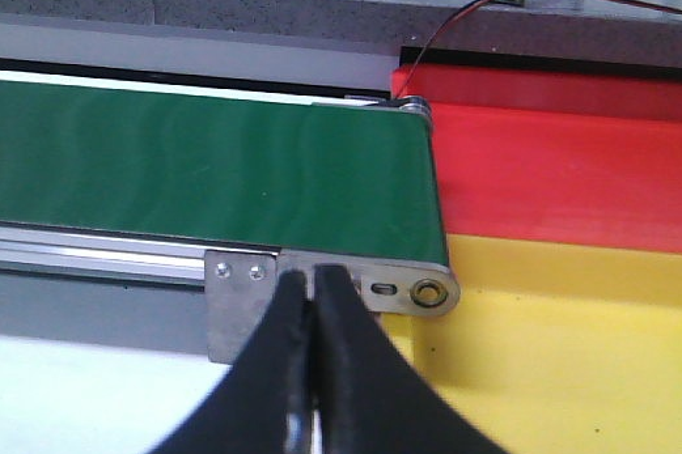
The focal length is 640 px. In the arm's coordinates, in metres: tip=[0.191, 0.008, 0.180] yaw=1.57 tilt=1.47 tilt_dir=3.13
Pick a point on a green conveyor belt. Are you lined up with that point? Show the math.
Green conveyor belt: pixel (327, 178)
Going straight down, the gripper lands: below the picture
Offset right in the picture: about 0.010 m
Offset up in the picture: about 0.209 m
Picture right, in the arm's axes = (cos(yaw), sin(yaw)) = (cos(1.57), sin(1.57)) = (0.001, 1.000)
Picture up, in the arm's axes = (-sin(yaw), cos(yaw)) = (-1.000, 0.001)
Move = offset right * picture right + offset up * picture up = 0.010 * (0.001, 1.000) + 0.209 * (-1.000, 0.001) = (-0.209, 0.010) m
New position = tip + move = (0.191, 0.008) + (-0.209, 0.010) = (-0.018, 0.018) m
Length of the move = sqrt((-0.209)^2 + 0.010^2) = 0.209 m
Lined up (within 0.02 m)? 0.209 >= 0.02, so no
